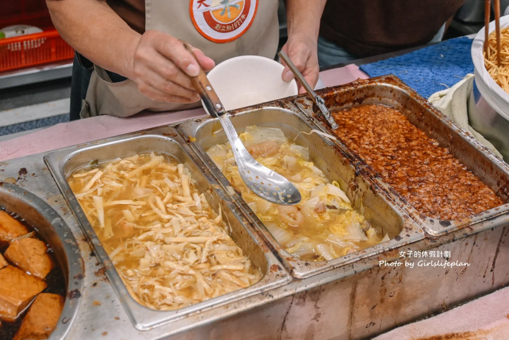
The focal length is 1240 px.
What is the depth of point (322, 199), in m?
1.654
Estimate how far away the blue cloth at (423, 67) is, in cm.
202.8
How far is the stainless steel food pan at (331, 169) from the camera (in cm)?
166.7
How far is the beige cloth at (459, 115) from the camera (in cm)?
183.6
